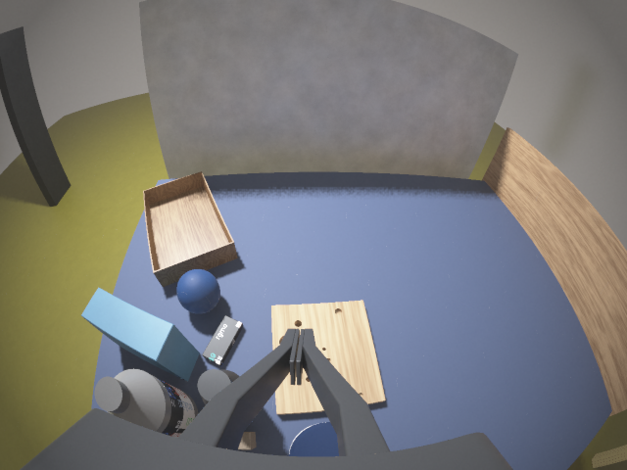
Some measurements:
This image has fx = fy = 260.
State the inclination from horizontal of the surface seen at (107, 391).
~0°

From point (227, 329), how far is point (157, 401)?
~15.5 centimetres

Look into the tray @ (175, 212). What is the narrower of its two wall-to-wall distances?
~13.1 centimetres

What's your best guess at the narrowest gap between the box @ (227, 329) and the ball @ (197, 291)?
~1.8 centimetres

